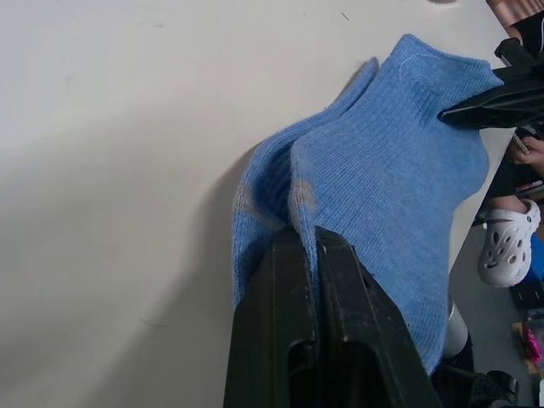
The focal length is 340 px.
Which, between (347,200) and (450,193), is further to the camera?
(450,193)

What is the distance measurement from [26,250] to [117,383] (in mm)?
38

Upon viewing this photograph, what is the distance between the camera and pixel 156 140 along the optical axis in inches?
4.10

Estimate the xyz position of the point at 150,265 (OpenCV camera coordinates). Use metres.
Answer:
(-0.033, 0.017, 0.090)

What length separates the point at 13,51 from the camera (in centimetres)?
9.1

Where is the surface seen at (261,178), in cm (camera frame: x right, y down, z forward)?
(-0.3, -0.8, 10.9)

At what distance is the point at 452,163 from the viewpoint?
182mm

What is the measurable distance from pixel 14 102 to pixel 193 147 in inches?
1.90

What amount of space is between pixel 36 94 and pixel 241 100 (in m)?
0.066

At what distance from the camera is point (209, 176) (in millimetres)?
109

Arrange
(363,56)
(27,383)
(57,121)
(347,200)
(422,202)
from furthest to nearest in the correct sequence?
(363,56) > (422,202) > (347,200) > (57,121) > (27,383)

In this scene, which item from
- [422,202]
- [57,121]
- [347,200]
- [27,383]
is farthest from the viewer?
[422,202]

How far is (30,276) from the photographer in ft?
0.250

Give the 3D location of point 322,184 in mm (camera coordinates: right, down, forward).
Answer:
(18, -7, 120)

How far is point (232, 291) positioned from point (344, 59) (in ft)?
0.485

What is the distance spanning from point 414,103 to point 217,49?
0.105 m

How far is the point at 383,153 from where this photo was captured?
5.88 inches

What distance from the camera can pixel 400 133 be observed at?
164 mm

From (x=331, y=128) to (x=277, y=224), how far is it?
5.6cm

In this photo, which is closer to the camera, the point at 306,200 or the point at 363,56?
the point at 306,200

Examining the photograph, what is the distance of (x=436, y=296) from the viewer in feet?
0.420

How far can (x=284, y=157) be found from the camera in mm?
118

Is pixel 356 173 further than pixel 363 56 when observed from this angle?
No
